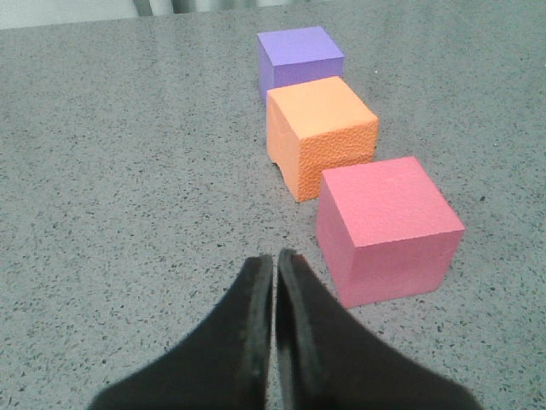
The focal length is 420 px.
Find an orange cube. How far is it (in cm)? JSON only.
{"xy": [322, 128], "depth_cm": 27.7}
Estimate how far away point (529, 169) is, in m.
0.33
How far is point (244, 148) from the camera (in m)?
0.36
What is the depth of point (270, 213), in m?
0.30
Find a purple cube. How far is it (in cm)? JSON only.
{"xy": [296, 55], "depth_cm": 34.8}
